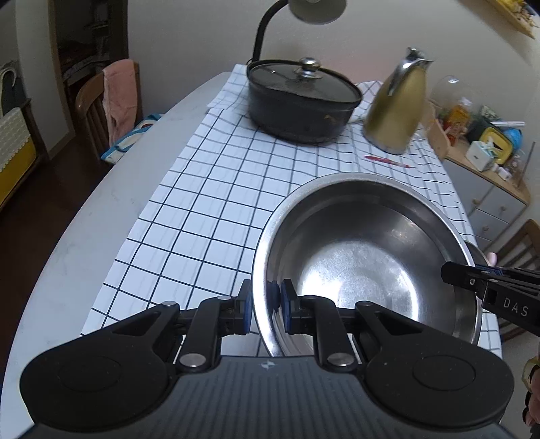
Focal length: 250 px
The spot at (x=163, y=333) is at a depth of 7 cm.
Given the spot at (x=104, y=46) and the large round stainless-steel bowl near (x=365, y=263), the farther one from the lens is the spot at (x=104, y=46).
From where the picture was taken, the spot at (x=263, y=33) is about 60 cm away.
